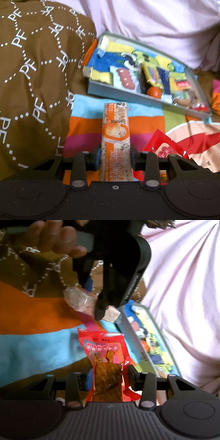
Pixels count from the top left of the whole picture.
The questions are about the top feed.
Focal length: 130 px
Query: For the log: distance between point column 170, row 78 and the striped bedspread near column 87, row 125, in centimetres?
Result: 30.7cm.
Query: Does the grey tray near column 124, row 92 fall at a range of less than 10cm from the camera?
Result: No.
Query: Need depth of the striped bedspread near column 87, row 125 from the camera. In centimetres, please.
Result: 22.9cm.
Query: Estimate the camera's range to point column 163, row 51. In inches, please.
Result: 16.1in.
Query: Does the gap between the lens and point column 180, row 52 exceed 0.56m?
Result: No.
